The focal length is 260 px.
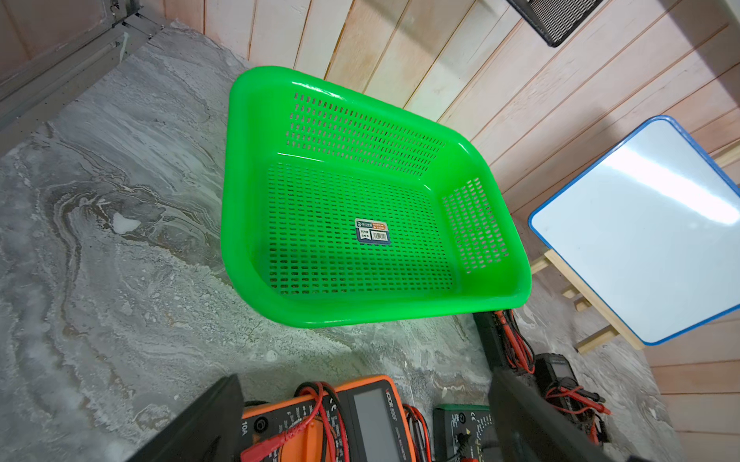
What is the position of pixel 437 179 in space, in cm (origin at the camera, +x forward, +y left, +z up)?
(46.2, -11.6, 8.4)

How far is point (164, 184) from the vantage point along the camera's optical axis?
0.271 meters

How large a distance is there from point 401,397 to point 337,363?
84 mm

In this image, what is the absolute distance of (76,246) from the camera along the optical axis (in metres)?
0.217

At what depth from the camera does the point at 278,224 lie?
0.312 metres

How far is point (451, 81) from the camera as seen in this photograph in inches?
16.50

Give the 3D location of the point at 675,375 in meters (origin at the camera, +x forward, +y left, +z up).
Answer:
(0.585, -0.668, -0.294)

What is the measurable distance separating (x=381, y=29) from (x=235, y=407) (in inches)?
17.17

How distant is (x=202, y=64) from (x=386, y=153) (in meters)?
0.280

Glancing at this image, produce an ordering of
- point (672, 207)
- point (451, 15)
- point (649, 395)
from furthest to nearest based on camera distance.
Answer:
1. point (649, 395)
2. point (672, 207)
3. point (451, 15)

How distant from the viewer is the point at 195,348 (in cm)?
22.6

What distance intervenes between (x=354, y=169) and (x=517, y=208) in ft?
1.330

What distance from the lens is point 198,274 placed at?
0.251 m

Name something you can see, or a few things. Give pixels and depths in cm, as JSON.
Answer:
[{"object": "orange multimeter", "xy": [362, 426], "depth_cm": 22.4}, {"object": "green basket", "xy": [248, 188], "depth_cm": 21.6}]

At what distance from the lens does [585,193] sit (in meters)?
0.404

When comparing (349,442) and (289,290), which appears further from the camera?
(289,290)

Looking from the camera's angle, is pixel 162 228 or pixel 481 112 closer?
pixel 162 228

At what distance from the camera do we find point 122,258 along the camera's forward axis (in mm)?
228
